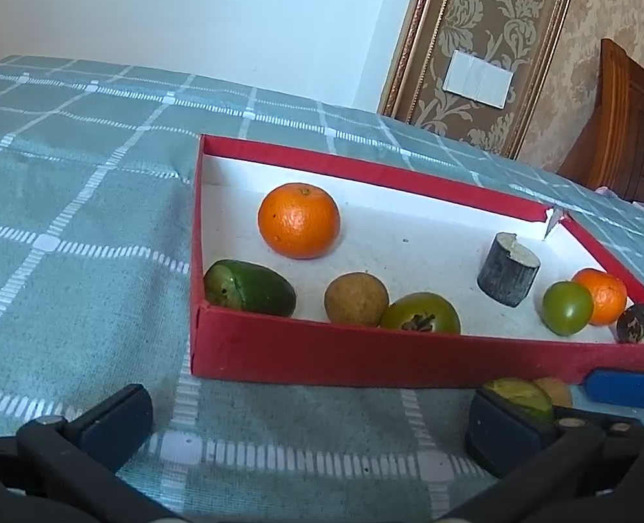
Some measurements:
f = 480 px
- From the camera, how far is the spot at <288, 308>? (in centimeters) No need to be exact.
- Around 19 cm.
- Is the camera closer to the spot at <278, 247> than to the spot at <316, 408>? Return a boolean.
- False
- How far is the spot at <529, 445> from where the picture was taken? (in centimeters) No need to be exact.
- Around 10 cm.
- Tell me how far into the scene the spot at <386, 369> sits, measured from the camera. (in centimeters) No need to be exact.
- Around 18 cm.
- What's the distance to the spot at <552, 330> from the camera position? (in centimeters) No need to be exact.
- Around 28 cm.
- How far into the scene is the spot at <470, 253>, counting from the camera? (in centimeters) No need to be exact.
- Around 34 cm.
- how far the spot at <552, 330> from the spot at <288, 308>
(in centimeters) No need to be exact.
- Around 18 cm.
